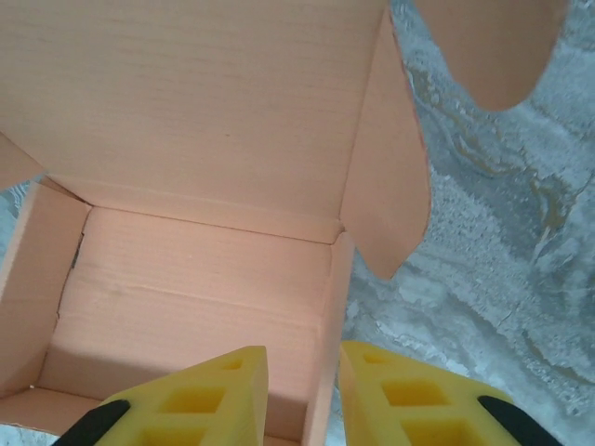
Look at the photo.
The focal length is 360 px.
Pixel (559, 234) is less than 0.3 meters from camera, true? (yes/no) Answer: yes
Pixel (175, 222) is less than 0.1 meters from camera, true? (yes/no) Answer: no
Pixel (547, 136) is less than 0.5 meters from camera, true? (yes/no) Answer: yes
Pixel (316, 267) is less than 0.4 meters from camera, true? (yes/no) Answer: yes
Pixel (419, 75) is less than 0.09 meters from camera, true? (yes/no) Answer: no
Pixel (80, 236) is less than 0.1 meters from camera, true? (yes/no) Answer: no
